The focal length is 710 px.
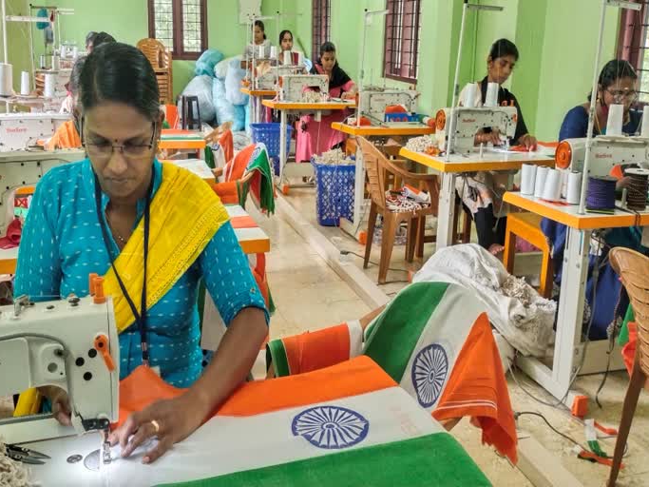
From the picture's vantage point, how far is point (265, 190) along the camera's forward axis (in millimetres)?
3447

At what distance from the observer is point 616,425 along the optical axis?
9.08 feet

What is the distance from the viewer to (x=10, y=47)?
6.65 meters

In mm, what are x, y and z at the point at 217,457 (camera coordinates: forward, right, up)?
(1093, -164, -327)

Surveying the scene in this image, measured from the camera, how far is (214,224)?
1406mm

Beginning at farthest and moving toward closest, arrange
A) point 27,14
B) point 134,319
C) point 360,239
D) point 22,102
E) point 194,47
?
point 194,47 > point 27,14 > point 360,239 > point 22,102 > point 134,319

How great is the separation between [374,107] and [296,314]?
2.56 metres

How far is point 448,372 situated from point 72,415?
0.74 m

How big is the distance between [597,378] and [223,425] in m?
2.39

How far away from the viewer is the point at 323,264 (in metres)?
4.82

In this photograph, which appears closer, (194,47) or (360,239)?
(360,239)

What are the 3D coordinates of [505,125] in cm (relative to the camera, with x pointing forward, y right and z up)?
(396, 100, 66)

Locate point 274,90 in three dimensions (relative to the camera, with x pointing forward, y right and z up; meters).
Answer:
(8.35, -0.59, 1.78)

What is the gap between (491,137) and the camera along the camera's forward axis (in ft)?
14.0

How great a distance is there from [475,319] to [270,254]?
3.54 m

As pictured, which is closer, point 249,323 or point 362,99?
point 249,323

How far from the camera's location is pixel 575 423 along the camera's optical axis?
2.77 metres

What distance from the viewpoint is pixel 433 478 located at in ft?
3.39

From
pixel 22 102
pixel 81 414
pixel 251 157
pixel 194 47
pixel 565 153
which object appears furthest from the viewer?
pixel 194 47

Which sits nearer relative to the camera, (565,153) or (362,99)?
(565,153)

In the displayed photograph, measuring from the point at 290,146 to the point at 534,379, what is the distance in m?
5.30

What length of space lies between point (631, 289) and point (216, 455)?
4.78ft

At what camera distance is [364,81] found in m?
8.63
